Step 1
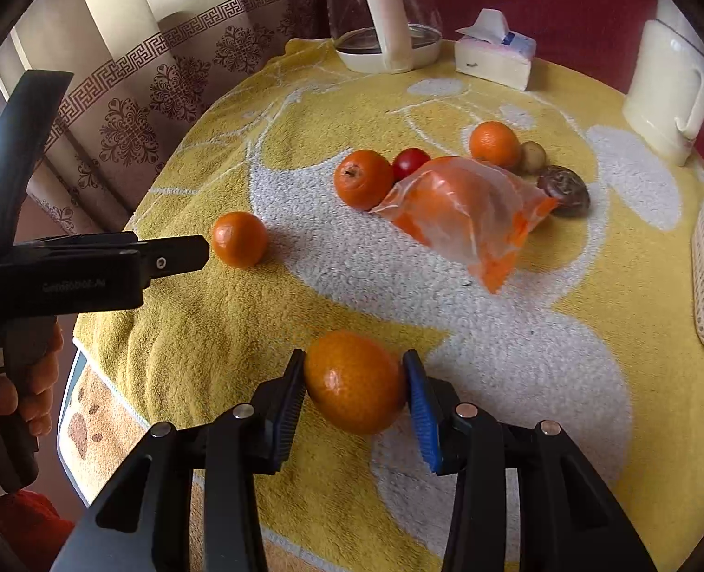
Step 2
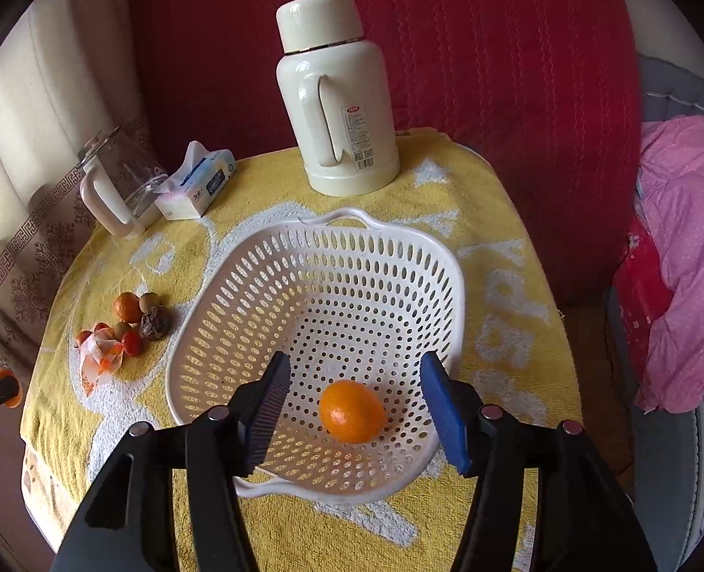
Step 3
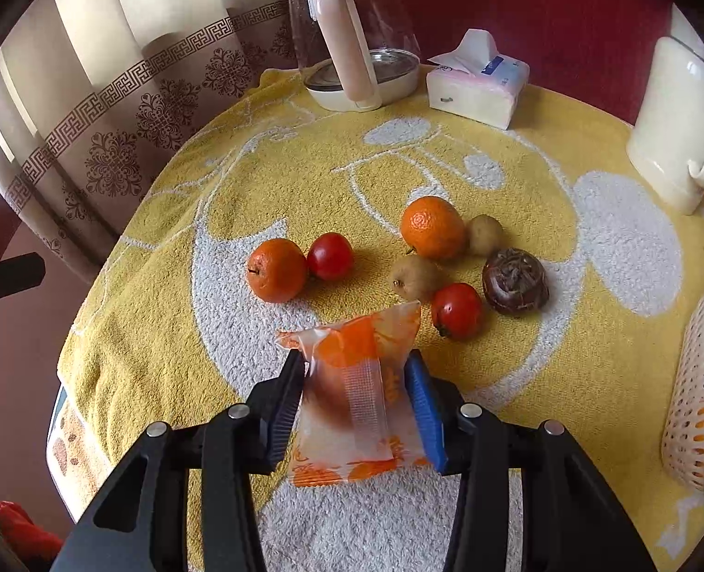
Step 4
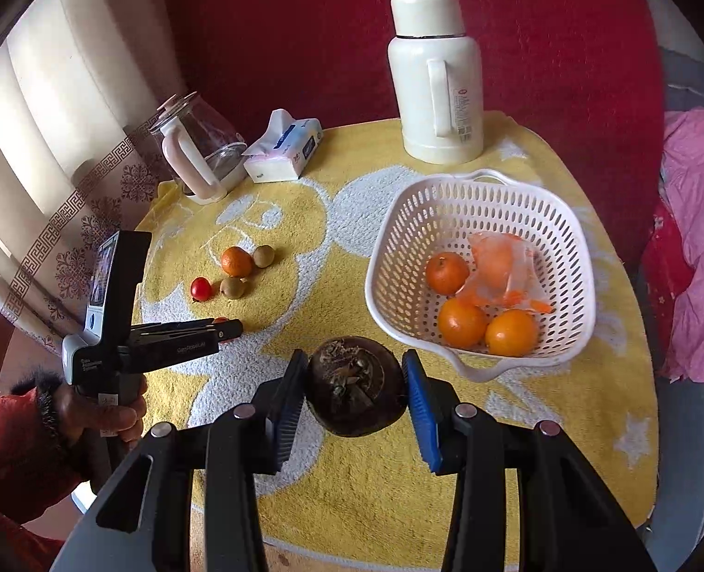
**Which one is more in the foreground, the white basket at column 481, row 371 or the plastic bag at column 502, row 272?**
the white basket

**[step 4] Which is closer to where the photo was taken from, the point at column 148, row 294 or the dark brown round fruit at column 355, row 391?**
the dark brown round fruit at column 355, row 391

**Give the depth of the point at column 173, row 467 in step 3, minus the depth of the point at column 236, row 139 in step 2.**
-0.751 metres

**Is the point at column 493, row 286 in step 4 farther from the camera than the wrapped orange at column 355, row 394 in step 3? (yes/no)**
yes

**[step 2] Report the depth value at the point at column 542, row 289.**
approximately 0.220 metres

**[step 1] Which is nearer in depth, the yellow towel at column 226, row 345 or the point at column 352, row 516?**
the point at column 352, row 516

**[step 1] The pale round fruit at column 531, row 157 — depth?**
approximately 0.160 metres

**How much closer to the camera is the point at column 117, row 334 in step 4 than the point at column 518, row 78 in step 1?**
0.075 metres

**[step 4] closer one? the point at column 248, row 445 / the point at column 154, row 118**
the point at column 248, row 445

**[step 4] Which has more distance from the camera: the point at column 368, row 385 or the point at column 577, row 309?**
the point at column 577, row 309

